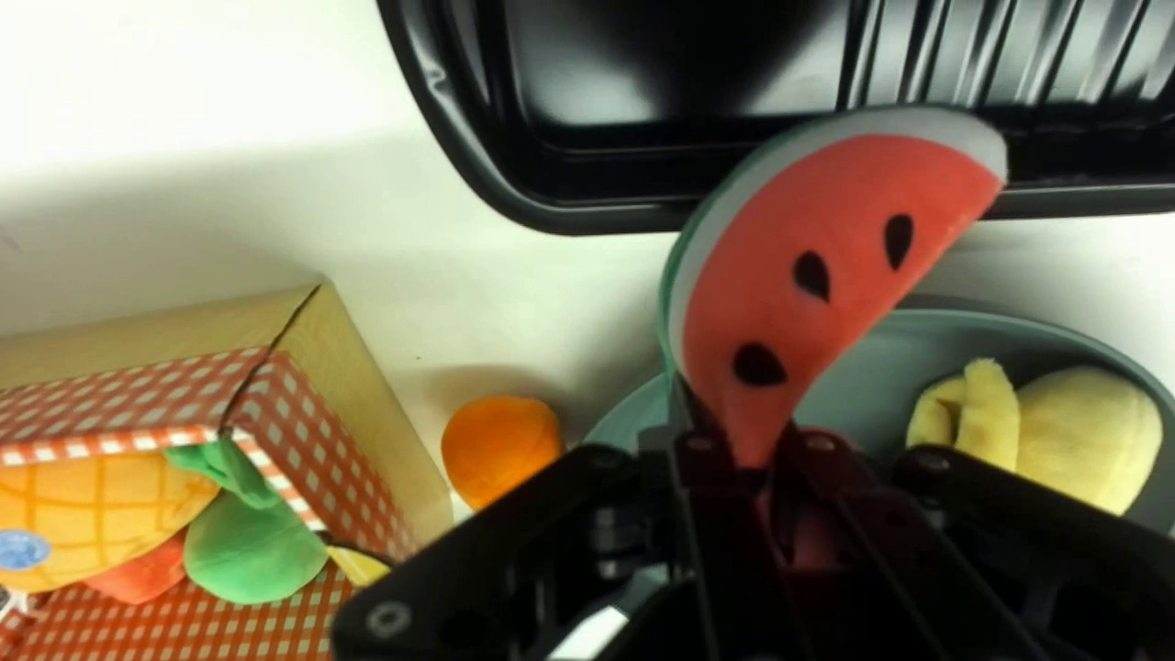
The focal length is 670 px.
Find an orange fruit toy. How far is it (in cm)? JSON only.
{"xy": [499, 442], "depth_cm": 27.8}
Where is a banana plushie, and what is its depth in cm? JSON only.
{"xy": [1070, 432], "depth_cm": 22.8}
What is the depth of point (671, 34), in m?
0.191
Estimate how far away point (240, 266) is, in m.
0.261
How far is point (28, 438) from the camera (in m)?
0.187
